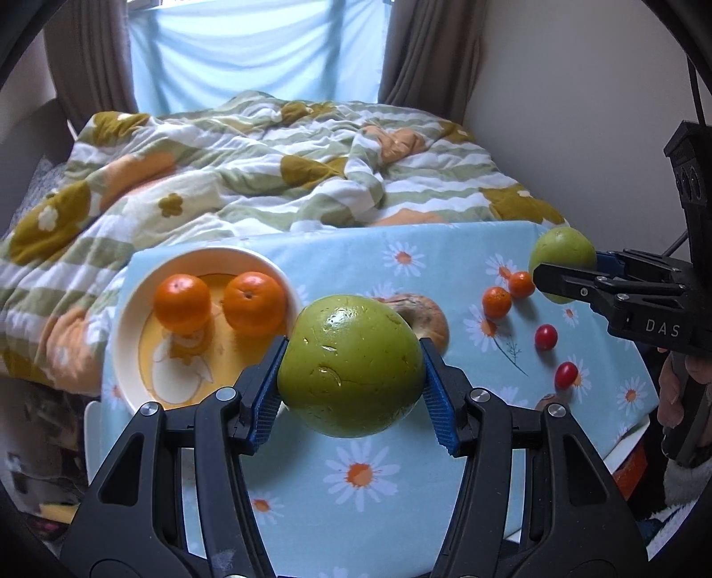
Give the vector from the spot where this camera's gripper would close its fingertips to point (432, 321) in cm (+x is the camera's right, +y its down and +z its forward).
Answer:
(6.3, 0.5, 8.2)

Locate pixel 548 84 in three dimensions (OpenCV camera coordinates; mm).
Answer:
(719, -697, 641)

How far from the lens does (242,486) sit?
46 millimetres

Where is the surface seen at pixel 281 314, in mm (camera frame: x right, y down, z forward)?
(-64, 37, 235)

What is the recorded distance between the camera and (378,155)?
75.3cm

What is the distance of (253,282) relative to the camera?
0.226 meters

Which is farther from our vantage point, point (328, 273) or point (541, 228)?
point (541, 228)

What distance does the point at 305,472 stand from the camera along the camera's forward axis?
182 millimetres

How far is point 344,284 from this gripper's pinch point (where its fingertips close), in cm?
17.1

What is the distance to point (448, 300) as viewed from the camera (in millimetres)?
302

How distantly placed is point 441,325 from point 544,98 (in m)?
1.060

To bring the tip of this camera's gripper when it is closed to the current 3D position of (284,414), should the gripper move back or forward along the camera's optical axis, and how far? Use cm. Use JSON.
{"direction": "forward", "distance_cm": 8.0}

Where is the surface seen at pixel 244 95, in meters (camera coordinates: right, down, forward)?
(-0.485, -0.784, 0.964)

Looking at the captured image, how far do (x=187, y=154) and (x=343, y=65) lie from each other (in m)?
0.967

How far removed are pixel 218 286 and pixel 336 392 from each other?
0.790ft

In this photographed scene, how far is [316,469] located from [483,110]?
143.4 cm

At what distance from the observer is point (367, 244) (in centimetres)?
33.8

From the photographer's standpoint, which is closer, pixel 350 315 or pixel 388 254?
pixel 350 315

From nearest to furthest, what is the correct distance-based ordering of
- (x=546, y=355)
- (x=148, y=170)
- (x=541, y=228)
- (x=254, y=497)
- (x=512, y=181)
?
1. (x=254, y=497)
2. (x=546, y=355)
3. (x=541, y=228)
4. (x=148, y=170)
5. (x=512, y=181)

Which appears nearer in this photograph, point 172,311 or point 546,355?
point 172,311

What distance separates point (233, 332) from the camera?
0.795 feet

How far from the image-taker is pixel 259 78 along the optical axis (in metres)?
1.073

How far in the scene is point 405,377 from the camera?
0.082 metres

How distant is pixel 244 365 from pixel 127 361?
12.7cm

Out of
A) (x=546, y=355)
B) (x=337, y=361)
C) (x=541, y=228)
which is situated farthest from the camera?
(x=541, y=228)

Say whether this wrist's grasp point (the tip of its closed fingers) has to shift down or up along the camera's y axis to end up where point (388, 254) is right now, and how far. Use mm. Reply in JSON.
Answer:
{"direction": "up", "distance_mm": 56}

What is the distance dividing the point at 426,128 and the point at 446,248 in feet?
2.629
